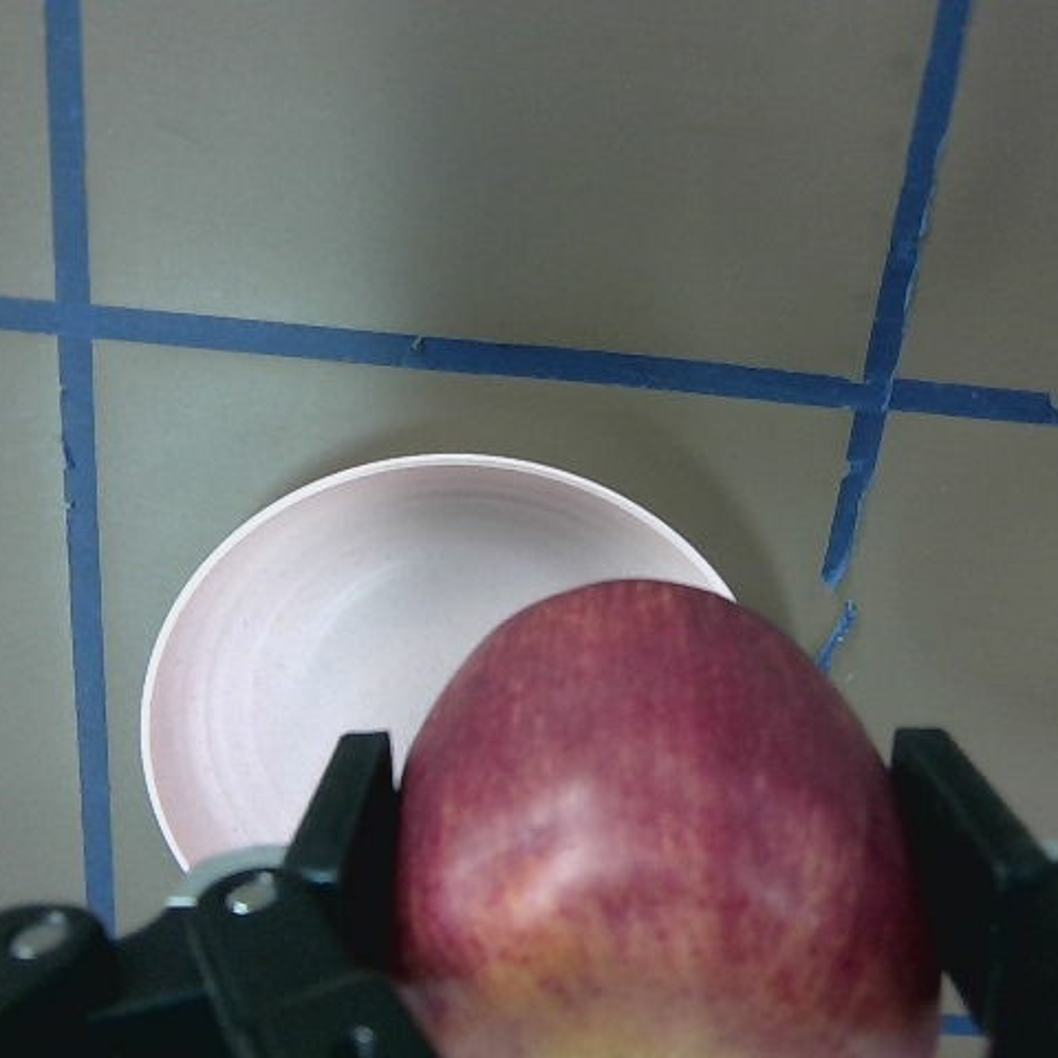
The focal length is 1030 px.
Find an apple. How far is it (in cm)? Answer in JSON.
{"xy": [653, 865], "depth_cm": 10.6}
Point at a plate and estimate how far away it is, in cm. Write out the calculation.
Position in the image: (336, 611)
Edges: (142, 748), (609, 490)
Apparent size = √((609 - 142)² + (748 - 490)²) = 534 px
Actual size ≈ 16.4 cm
Distance = focal length · actual size / apparent size = 1030 · 16.4 / 534 = 31.6 cm
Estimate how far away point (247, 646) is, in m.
0.326
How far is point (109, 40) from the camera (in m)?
0.279
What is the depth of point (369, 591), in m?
0.325
